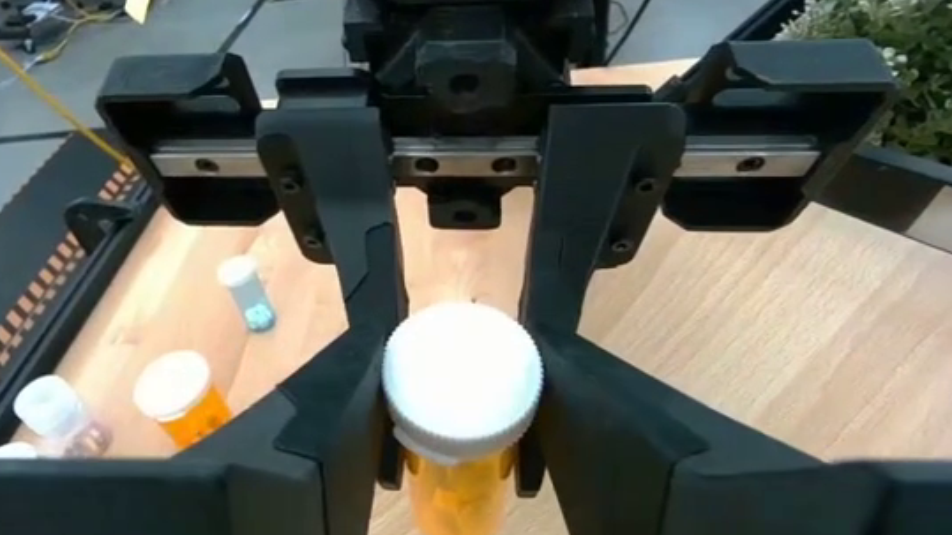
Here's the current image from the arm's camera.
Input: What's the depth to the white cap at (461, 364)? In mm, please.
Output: 92
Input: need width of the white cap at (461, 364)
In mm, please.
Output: 25
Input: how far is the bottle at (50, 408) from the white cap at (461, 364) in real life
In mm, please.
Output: 361
